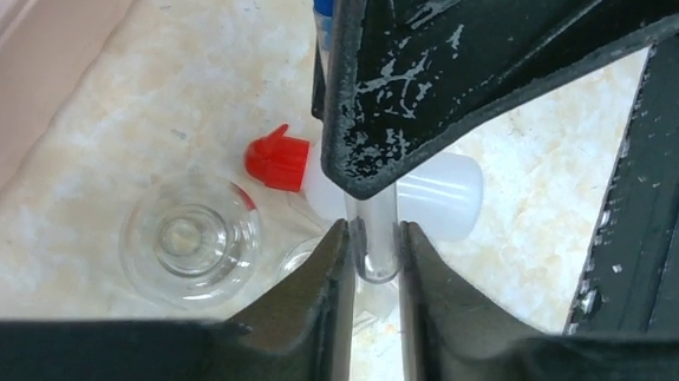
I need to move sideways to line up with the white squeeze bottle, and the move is 3.9 cm to the right.
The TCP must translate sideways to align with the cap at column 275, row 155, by 6.1 cm to the left.
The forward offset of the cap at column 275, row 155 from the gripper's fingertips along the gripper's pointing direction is 12.5 cm.
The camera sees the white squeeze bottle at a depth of 31.9 cm.
